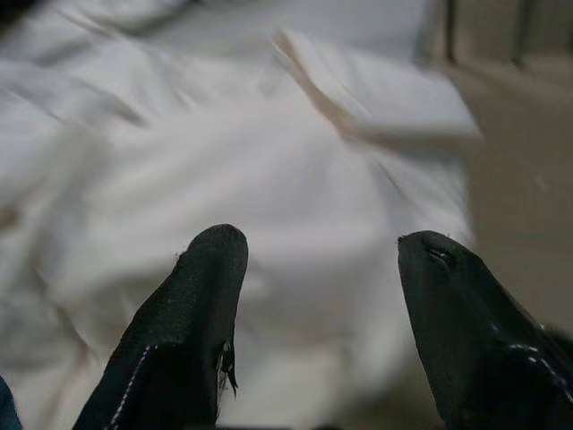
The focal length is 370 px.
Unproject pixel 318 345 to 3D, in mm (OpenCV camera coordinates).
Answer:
(14, 55, 156)

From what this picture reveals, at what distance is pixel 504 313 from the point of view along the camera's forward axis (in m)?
0.06

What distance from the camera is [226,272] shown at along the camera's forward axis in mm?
79

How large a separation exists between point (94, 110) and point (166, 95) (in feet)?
0.18

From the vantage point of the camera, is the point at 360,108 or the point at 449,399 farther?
the point at 360,108

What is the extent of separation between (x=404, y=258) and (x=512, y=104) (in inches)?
40.21

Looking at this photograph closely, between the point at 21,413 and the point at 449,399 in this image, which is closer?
the point at 449,399

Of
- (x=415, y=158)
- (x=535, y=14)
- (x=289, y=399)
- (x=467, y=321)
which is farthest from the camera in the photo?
(x=535, y=14)

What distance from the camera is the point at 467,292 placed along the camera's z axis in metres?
0.07

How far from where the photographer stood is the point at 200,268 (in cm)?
7.6

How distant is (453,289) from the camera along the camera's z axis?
0.07 meters

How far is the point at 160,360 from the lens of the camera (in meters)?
0.06

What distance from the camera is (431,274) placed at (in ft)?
0.26

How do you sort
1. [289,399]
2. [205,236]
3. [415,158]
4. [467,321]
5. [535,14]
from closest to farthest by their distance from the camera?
[467,321] < [205,236] < [289,399] < [415,158] < [535,14]

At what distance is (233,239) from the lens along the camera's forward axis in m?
0.09

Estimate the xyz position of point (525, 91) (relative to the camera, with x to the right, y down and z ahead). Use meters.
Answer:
(0.612, -0.318, 0.913)

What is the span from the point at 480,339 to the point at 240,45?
338 millimetres

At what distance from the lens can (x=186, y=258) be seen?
0.271 feet

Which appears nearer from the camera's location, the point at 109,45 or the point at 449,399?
the point at 449,399

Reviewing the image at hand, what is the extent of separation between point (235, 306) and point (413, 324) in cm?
4.6

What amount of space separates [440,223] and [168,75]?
0.23 m

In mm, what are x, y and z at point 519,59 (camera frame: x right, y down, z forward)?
(588, -396, 902)

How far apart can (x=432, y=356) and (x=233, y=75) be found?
266mm
